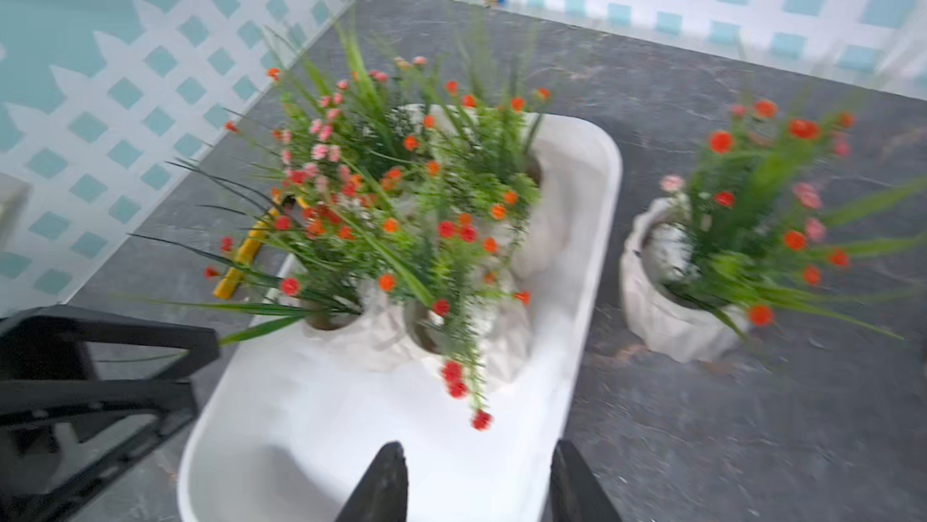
<question>distance from camera to the potted gypsophila at column 724, row 276? Roughly is fine.</question>
<answer>Depth: 22 cm.</answer>
<question>I'm aiming for the potted gypsophila at column 724, row 276: left or right from here?</question>
<answer>Should be right.</answer>
